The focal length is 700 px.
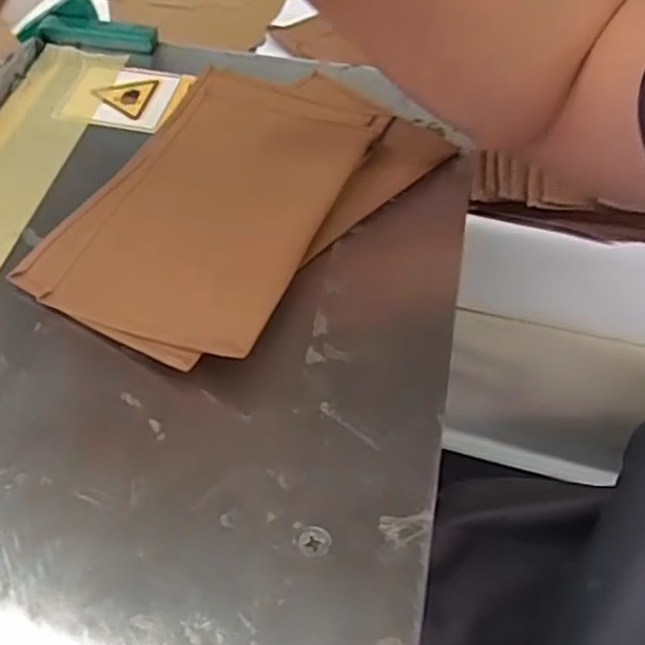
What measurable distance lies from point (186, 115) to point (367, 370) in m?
0.193

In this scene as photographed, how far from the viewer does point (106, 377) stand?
0.303 metres

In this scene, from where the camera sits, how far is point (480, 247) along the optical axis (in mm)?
551

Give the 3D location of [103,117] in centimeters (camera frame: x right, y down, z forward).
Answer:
(-13.4, -12.4, 41.7)

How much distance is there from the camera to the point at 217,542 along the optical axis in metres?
0.263

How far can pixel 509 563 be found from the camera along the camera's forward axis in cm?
47.1

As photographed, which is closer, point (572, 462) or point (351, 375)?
point (351, 375)

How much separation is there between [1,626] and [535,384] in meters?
0.405

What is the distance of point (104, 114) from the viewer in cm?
41.9

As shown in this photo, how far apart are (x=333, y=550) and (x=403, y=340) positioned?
11.0 centimetres

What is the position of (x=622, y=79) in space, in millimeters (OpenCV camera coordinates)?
(135, -112, 372)

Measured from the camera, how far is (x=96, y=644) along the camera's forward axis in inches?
9.26

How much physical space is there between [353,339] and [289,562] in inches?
4.37

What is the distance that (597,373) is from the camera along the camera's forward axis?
51.8 centimetres

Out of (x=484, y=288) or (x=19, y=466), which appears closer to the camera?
(x=19, y=466)

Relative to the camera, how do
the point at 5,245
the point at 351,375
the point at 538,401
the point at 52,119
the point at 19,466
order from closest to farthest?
the point at 19,466 < the point at 351,375 < the point at 5,245 < the point at 52,119 < the point at 538,401

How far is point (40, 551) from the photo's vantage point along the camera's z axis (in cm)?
25.0

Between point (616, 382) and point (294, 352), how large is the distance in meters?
0.284

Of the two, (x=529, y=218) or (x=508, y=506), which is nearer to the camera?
(x=508, y=506)

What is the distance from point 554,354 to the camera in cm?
51.6

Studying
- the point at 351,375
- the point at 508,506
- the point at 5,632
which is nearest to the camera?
the point at 5,632

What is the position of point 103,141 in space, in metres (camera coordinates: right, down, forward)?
(-0.132, -0.107, 0.411)

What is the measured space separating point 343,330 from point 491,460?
315 millimetres
